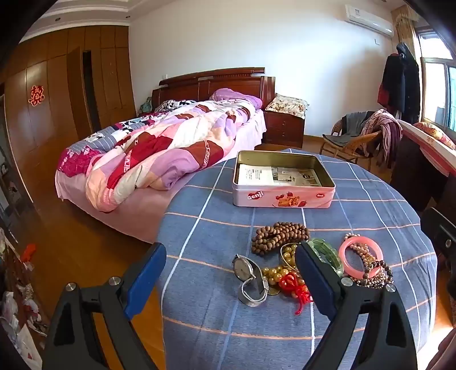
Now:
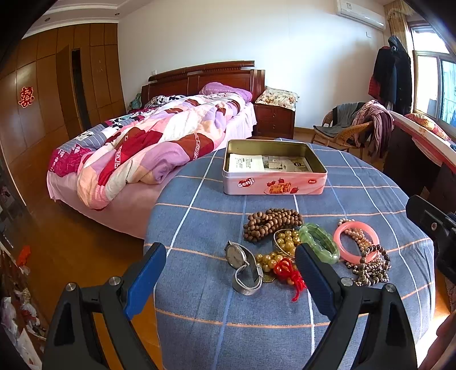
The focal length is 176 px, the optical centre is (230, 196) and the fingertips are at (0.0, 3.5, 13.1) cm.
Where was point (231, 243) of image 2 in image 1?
[239, 256]
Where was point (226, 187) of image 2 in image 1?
[235, 199]
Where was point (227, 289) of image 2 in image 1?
[233, 300]
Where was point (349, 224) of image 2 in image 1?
[355, 239]
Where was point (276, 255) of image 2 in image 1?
[281, 269]
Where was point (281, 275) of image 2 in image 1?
[286, 289]
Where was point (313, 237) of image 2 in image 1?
[319, 252]
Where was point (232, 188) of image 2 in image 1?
[241, 200]
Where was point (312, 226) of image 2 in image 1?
[318, 241]
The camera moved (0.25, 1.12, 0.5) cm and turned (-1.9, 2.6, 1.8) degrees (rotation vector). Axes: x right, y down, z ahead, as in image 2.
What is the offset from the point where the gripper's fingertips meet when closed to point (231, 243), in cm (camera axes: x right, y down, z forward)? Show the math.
Match in image 1: (239, 256)
Lens distortion: small
Without the rotation = (239, 256) rotated by (1.9, -2.6, -1.8) degrees = (233, 249)
Parallax in y = 249 - 243 = 6 px, too small to triangulate
Depth: about 20.8 cm
Right of the camera: about 0.2 cm
Down from the camera: about 5.7 cm
Offset = (right, down, depth) - fingertips = (0.2, 5.7, 20.8) - (0.0, 3.5, 13.1) = (0.2, 2.2, 7.7) cm
Between the fingers? no
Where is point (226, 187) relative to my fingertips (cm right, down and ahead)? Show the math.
Match in image 1: (235, 199)
Lens distortion: small
Without the rotation = (235, 199) rotated by (1.9, -2.6, -1.8) degrees = (227, 193)
Parallax in y = 193 - 187 = 6 px, too small to triangulate
Depth: about 31.6 cm
Right of the camera = (x - centre x) * depth / focal length = (226 - 230) * 31.6 / 176 = -0.7 cm
Down from the camera = (y - centre y) * depth / focal length = (187 - 196) * 31.6 / 176 = -1.6 cm
Offset = (right, down, depth) - fingertips = (-0.7, -1.6, 31.6) - (0.0, 3.5, 13.1) = (-0.7, -5.1, 18.5) cm
Between the fingers? no
